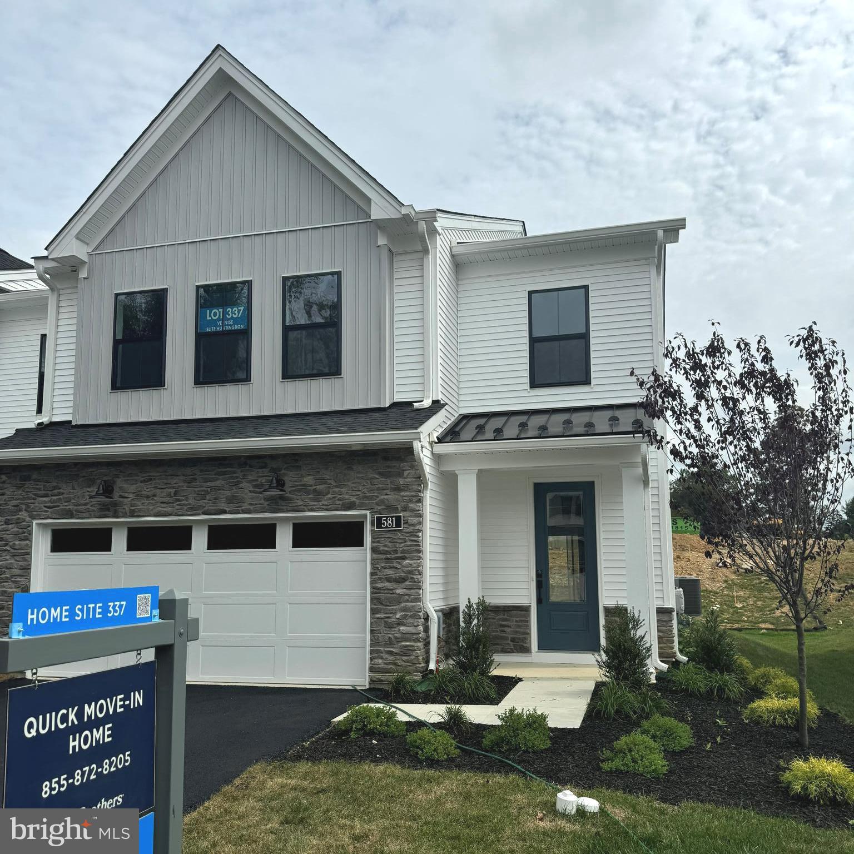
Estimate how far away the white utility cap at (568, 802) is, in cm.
521.5
